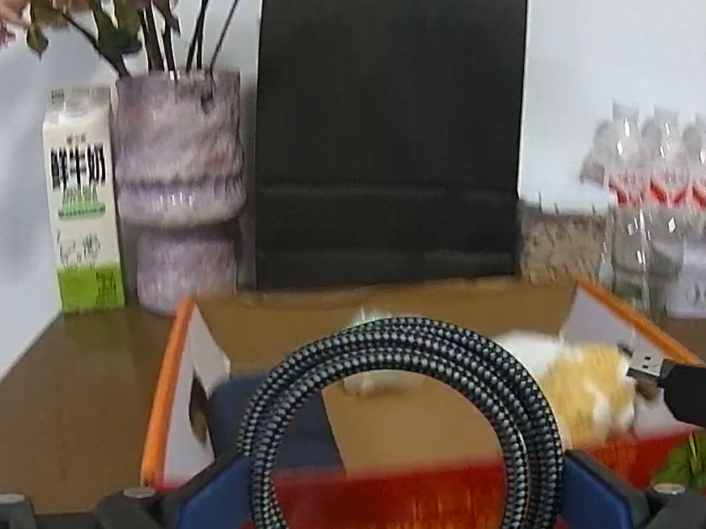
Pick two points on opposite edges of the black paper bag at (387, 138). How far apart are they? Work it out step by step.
True size ≈ 25.4 cm
Endpoints: (253, 134), (521, 142)
Size in the image = sqrt((521 - 253)^2 + (142 - 134)^2) = 268 px
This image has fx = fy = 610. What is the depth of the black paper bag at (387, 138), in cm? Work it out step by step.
Depth = focal length * true size / size in the image = 610 * 25.4 / 268 = 57.8 cm
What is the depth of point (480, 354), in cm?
14.6
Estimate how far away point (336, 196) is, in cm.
56.6
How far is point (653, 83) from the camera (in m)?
0.669
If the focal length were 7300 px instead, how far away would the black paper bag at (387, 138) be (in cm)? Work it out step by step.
Depth = focal length * true size / size in the image = 7300 * 25.4 / 268 = 691.9 cm
